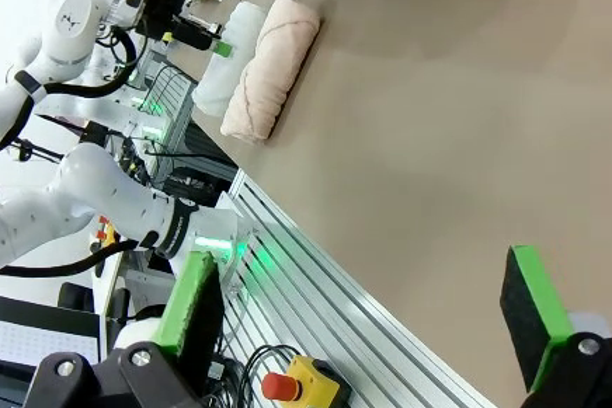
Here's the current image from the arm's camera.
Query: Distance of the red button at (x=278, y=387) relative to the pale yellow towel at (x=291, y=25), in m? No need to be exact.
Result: approximately 0.49 m
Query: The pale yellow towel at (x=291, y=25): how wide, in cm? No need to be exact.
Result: approximately 7 cm
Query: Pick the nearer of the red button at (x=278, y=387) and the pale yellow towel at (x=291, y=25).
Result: the red button
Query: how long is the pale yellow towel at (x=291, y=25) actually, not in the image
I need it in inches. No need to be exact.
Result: approximately 8 in
